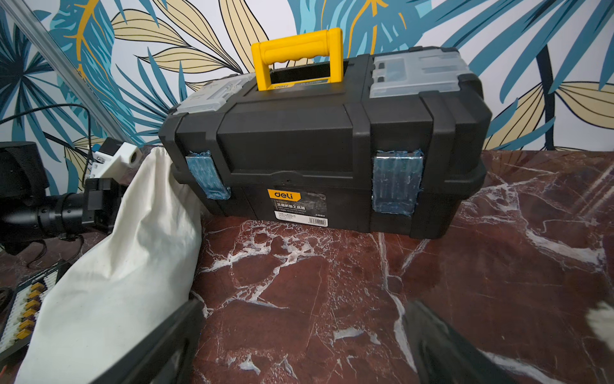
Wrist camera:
[INFO] the toolbox at (335,143) offset from fingertips along pointing direction (cm): 16.5
[INFO] Euclidean distance to the cloth at (126,284) from fingertips (cm): 26.8
[INFO] the toolbox at (335,143) side relative to gripper (left/right): right
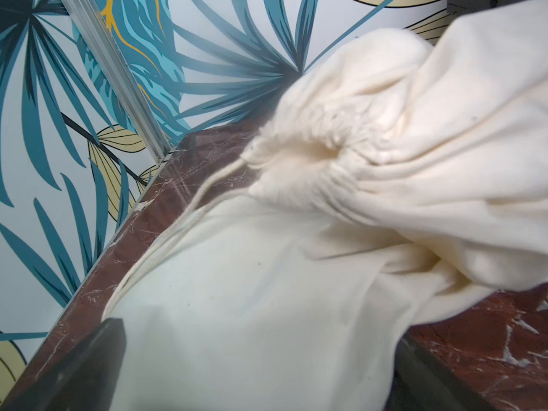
[INFO] Euclidean distance to the cloth at (430,193) from fingertips (cm): 7.4
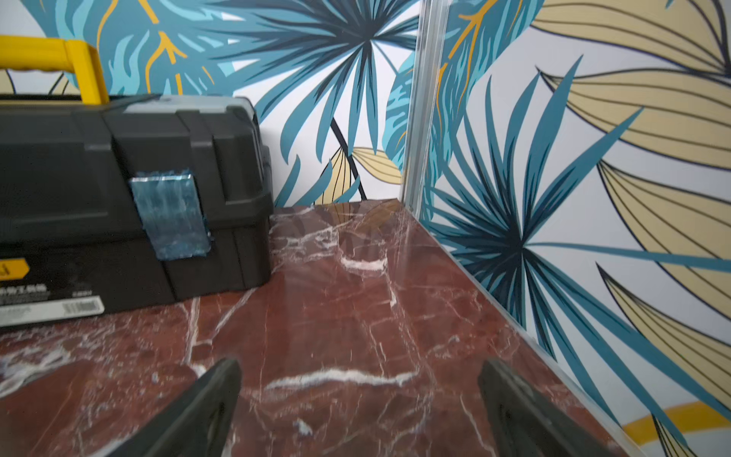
[INFO] Euclidean distance to the black toolbox at (135,181) from fingertips (cm): 23.3
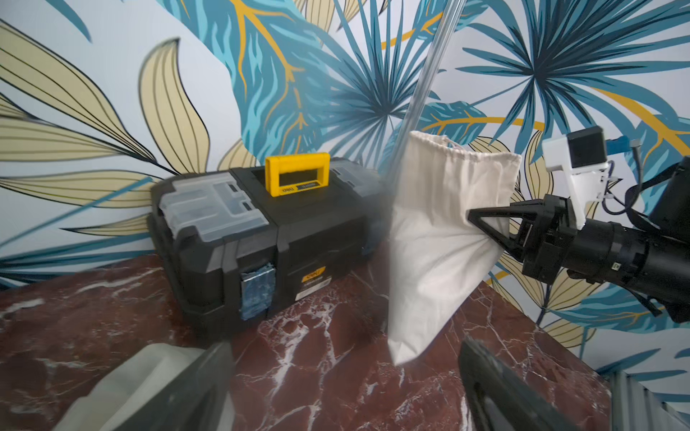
[INFO] Euclidean distance to the toolbox at (252,249) from fingertips (cm): 23.7
